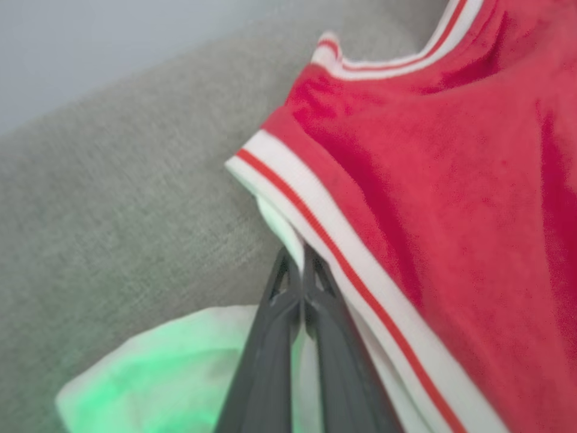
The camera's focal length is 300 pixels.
Which sits further from the lens, the surface at column 220, row 152 or the surface at column 120, row 284? Answer in a sentence. Of the surface at column 120, row 284 and the surface at column 220, row 152, the one farther from the camera is the surface at column 220, row 152.
Work out how far the surface at column 163, row 285 is from the camera's viewpoint. Answer in a sentence. The depth of the surface at column 163, row 285 is 108 millimeters.
What's the camera depth reading for the surface at column 155, row 276? Answer in a sentence. Relative to the camera, the surface at column 155, row 276 sits at a depth of 108 millimeters.
What's the depth to the surface at column 97, row 194? Answer in a sentence. The image puts the surface at column 97, row 194 at a depth of 122 millimeters.
